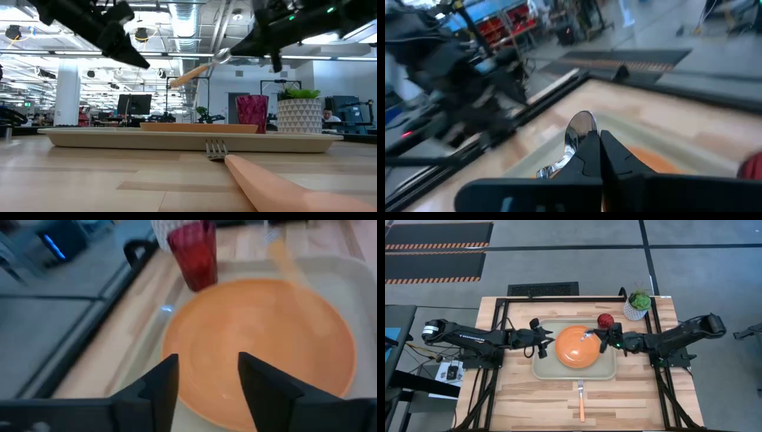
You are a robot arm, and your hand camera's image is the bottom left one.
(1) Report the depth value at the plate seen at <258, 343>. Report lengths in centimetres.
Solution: I'd estimate 27.6 cm.
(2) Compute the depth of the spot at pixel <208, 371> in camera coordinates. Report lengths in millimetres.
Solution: It's roughly 264 mm from the lens.
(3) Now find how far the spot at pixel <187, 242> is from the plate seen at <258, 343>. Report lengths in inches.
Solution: Around 8.1 in.
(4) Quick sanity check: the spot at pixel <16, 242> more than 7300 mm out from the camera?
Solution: no
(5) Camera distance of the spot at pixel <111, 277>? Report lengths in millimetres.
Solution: Somewhere near 2494 mm.
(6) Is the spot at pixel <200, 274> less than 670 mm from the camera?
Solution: yes
